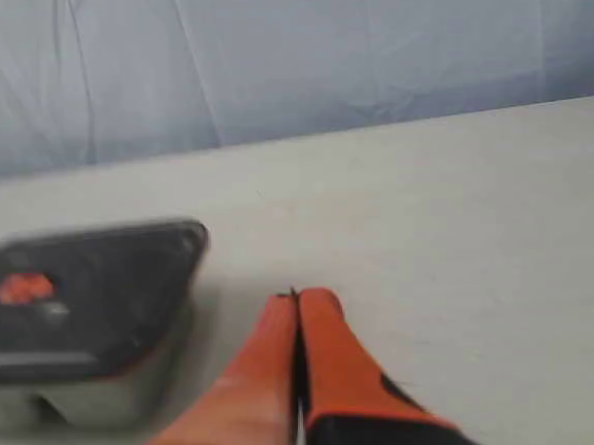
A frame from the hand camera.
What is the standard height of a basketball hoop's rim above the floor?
10 feet (about 3.05 metres)

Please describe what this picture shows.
An orange and black gripper points across a pale surface towards a grey backdrop, with a blurry dark-topped container on the left.

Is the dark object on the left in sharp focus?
No, it is blurry.

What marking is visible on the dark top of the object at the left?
There is a blurry reddish-orange patch on it.

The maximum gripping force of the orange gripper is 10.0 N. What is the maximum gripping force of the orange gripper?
The maximum gripping force of the orange gripper is 10.0 N.

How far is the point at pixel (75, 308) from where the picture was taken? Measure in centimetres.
34.9

